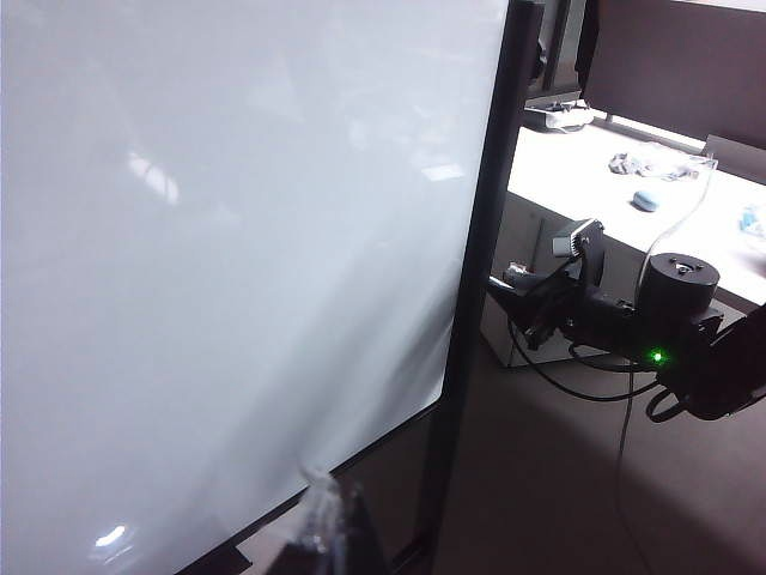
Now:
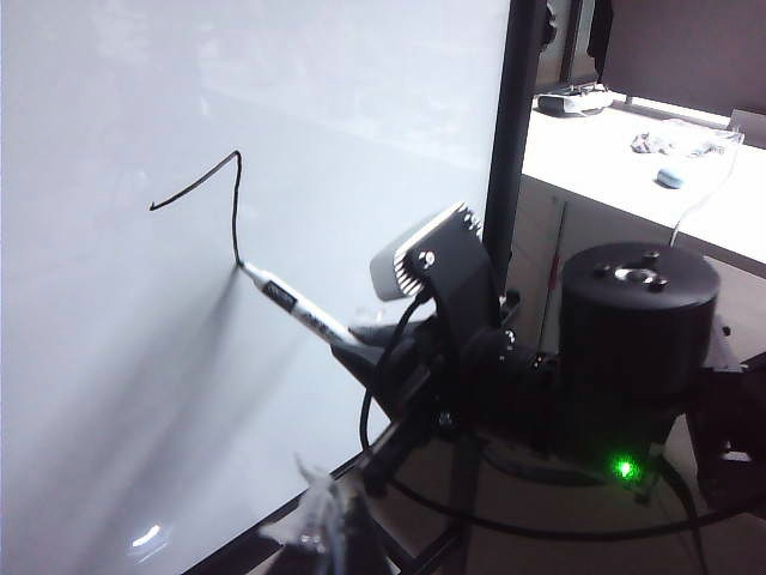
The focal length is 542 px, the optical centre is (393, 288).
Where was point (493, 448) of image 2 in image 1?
moved
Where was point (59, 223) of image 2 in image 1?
[39, 246]
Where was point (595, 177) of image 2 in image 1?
[573, 196]
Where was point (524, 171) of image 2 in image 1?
[509, 188]
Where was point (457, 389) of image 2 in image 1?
moved
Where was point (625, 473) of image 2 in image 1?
moved
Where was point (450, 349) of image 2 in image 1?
moved
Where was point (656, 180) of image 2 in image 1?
[631, 202]
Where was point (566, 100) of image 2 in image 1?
[548, 115]
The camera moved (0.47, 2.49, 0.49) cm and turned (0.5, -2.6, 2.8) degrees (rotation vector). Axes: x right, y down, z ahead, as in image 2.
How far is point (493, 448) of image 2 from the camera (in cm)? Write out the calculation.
Match in image 1: it moved, so can't triangulate
Depth by eye ≈ 29.0 cm
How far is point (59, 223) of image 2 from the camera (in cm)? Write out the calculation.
Match in image 1: (39, 246)
Lens distortion: small
With the camera's turn undone = (39, 246) rotated by (-0.5, 2.6, -2.8) degrees = (72, 268)
Shift in y = 268 - 223 = 45 px
Pixels from centre = 268 - 288 = -20 px
Depth = (focal length * move down - pixels from centre * move ahead) / shift = (542 * 2.49 - (-20) * 0.49) / 45 = (1349.58 - (-9.8)) / 45 = 1359.38 / 45 = 30.2 cm
